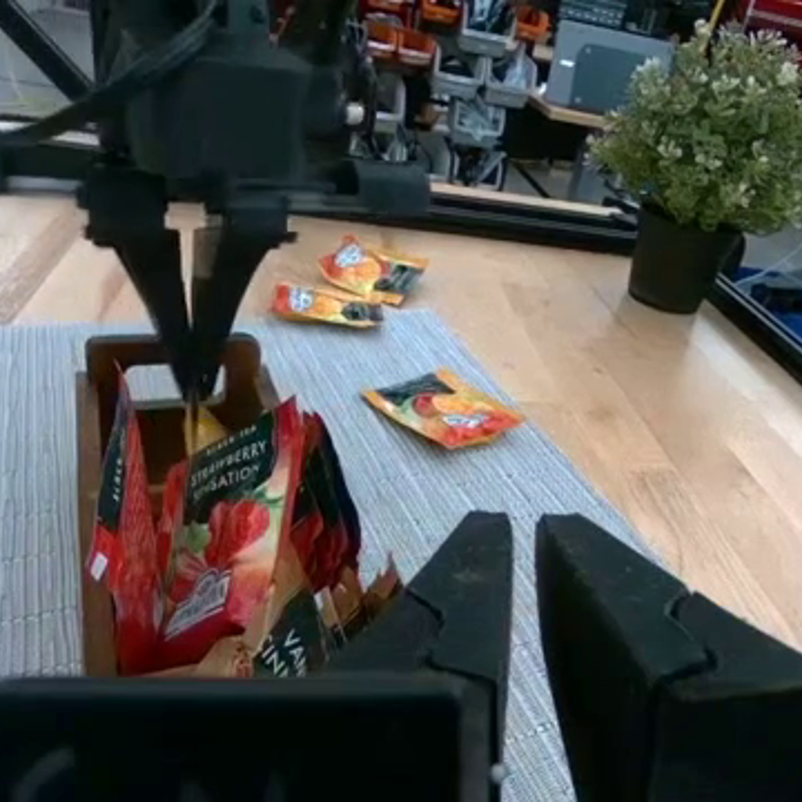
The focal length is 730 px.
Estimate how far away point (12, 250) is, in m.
0.49
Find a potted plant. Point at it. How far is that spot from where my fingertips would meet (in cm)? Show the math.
Where the fingertips would meet: pixel (524, 531), depth ≈ 10.9 cm
Potted plant: pixel (718, 141), depth ≈ 51.4 cm
Forward = object depth - fingertip depth = 51.4 - 10.9 = 40.5 cm
Right of the fingertips ≈ 17.7 cm
Down from the fingertips ≈ -20.7 cm
Straight-line distance = √(forward² + right² + down²) = √(40.5² + 17.7² + (-20.7)²) = 48.8 cm
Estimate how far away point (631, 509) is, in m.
0.37
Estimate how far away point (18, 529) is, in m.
0.28
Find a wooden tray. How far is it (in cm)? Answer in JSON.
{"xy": [168, 426], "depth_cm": 29.6}
